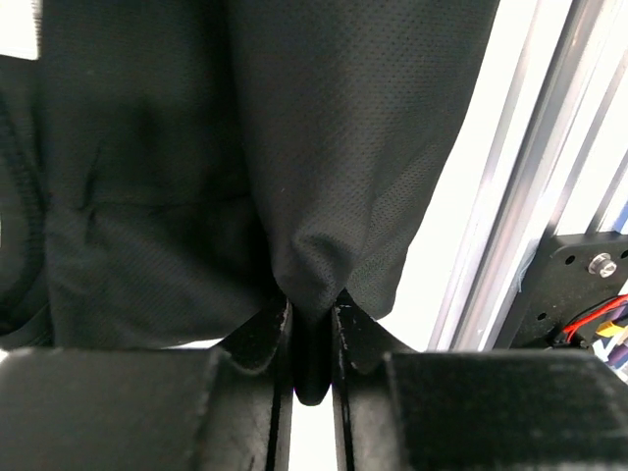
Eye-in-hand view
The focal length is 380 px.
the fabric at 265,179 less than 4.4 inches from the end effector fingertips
yep

